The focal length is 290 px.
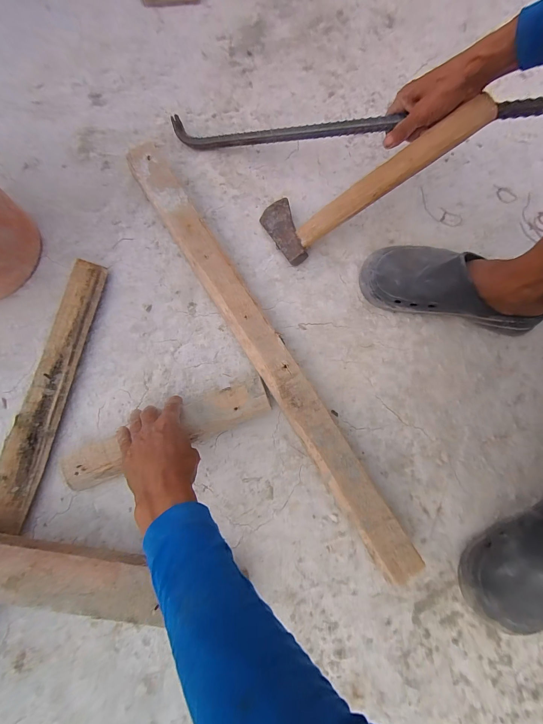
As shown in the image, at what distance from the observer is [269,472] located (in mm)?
435

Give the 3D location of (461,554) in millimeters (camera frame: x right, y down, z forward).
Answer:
(262, 265, 401)

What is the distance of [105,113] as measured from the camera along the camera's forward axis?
59.1cm

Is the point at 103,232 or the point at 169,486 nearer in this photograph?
the point at 169,486

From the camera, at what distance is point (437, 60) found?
0.606m

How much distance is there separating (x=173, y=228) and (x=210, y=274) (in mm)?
105

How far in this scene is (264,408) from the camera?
425mm

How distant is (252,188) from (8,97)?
22.81 inches

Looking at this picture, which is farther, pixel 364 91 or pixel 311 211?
pixel 364 91

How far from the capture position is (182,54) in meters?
0.615

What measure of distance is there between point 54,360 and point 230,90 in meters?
0.624

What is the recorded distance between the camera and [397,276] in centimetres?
45.3

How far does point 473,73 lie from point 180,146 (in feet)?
1.557

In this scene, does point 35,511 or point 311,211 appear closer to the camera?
point 35,511

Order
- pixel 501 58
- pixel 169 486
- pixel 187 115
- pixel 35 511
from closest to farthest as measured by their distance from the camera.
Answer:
pixel 169 486 → pixel 501 58 → pixel 35 511 → pixel 187 115

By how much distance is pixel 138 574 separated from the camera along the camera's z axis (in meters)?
0.360

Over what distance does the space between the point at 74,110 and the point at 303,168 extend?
0.497 m

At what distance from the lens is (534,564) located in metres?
0.351

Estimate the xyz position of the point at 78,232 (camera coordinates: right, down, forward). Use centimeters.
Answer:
(-35.1, -23.6, 53.0)

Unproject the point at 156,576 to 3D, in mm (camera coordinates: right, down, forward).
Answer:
(-91, 170, 231)

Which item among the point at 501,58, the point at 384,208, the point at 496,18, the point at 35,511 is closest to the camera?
the point at 501,58

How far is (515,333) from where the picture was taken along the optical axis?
1.482 feet

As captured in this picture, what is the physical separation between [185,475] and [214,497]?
0.478 feet
